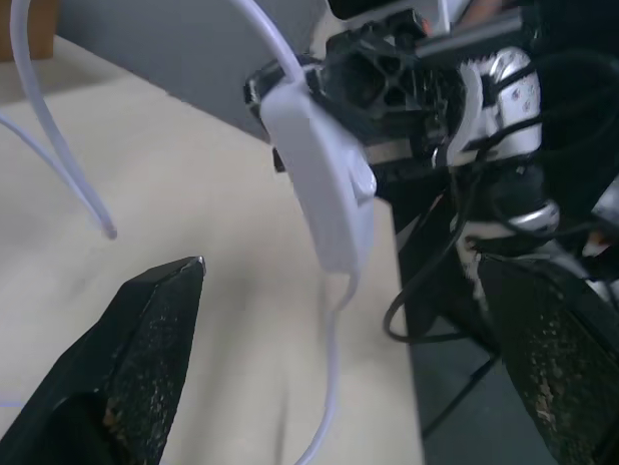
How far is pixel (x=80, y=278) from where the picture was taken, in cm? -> 26.2
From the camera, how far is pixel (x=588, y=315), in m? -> 0.065
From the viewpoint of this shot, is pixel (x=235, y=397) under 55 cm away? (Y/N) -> Y.
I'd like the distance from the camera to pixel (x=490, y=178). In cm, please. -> 24.7
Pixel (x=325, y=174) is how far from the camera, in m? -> 0.092
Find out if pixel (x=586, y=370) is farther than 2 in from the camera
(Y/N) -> Y.
